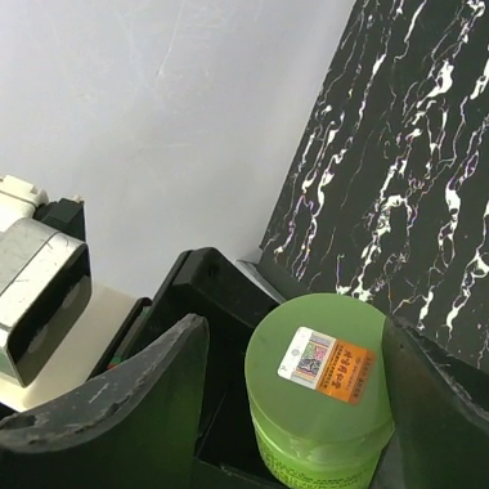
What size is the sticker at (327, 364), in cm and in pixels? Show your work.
Actual size ~ 2.5 cm
Opposite edges: (288, 350), (366, 379)
Size in the image = sqrt((366 - 288)**2 + (379 - 350)**2) = 83 px
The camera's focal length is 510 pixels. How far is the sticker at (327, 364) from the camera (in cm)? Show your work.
Depth = focal length * actual size / size in the image = 510 * 2.5 / 83 = 15.4 cm
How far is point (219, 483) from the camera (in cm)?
17.0
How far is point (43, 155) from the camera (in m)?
0.635
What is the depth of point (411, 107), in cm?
57.0
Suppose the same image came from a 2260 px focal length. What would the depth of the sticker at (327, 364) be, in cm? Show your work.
Depth = focal length * actual size / size in the image = 2260 * 2.5 / 83 = 68.1 cm
